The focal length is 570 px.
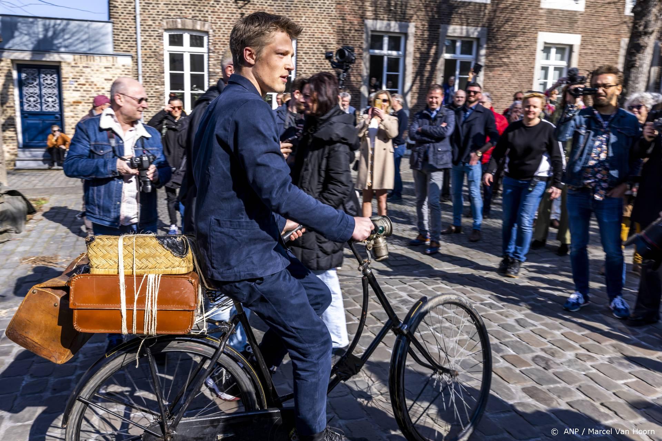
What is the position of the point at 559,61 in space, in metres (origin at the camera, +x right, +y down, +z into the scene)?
(8.23, -5.72, 20.38)

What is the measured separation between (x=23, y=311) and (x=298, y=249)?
5.98ft

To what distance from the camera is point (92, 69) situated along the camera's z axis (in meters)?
15.8

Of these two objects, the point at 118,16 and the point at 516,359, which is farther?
the point at 118,16

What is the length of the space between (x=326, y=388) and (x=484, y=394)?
1.13 metres

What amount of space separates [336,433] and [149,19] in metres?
15.6

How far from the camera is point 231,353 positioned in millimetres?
2553

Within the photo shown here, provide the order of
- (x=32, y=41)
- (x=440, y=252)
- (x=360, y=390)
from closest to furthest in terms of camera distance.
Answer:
(x=360, y=390) → (x=440, y=252) → (x=32, y=41)

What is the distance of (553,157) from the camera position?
20.1 ft

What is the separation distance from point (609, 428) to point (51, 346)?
3.03 metres

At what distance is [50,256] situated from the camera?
22.3ft

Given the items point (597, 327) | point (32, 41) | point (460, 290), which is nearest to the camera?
point (597, 327)

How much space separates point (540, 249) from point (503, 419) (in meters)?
4.58

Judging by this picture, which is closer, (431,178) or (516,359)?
(516,359)

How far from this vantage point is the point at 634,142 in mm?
4910

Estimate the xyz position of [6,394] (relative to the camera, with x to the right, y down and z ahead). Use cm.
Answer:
(-201, 108, 351)

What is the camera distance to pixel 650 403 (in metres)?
3.62

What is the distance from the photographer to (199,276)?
244cm

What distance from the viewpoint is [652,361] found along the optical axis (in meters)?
4.23

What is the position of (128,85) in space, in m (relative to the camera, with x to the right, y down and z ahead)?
(-1.38, -0.93, 3.87)

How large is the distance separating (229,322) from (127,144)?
1937mm

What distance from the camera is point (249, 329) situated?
2582mm

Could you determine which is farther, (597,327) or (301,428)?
(597,327)
